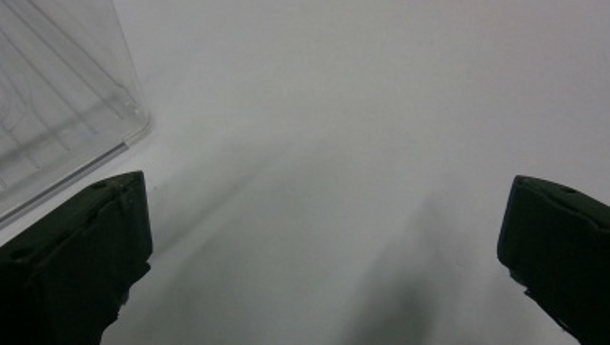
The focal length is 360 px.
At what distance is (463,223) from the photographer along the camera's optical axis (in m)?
0.13

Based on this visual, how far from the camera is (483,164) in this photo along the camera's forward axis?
5.75 inches

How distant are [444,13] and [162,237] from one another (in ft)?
0.60

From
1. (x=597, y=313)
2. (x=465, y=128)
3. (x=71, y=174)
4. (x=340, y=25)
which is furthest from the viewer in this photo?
(x=340, y=25)

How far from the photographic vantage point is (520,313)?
0.12 meters

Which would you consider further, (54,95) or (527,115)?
(527,115)

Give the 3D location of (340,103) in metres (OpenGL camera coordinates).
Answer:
(0.015, 0.029, -0.152)

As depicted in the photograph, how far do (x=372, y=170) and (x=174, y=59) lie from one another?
97mm

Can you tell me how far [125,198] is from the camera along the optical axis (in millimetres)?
76

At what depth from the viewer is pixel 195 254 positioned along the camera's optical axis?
11.1cm

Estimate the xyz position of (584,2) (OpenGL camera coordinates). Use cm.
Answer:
(17.1, 10.4, -22.4)

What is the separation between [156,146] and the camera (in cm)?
12.9

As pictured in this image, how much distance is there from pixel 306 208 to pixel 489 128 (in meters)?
0.09

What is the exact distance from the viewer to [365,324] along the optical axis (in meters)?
0.11

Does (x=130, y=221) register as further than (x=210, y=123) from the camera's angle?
No

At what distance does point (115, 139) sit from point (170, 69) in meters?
0.04

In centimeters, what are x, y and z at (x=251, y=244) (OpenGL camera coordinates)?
(-1.8, -2.4, -11.5)

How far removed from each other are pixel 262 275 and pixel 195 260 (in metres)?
0.02

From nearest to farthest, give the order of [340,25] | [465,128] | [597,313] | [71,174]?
1. [597,313]
2. [71,174]
3. [465,128]
4. [340,25]

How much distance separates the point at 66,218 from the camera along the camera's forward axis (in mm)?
64

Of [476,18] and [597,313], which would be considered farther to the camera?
[476,18]

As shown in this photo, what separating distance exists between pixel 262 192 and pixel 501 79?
0.13m

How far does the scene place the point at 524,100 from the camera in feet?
0.56
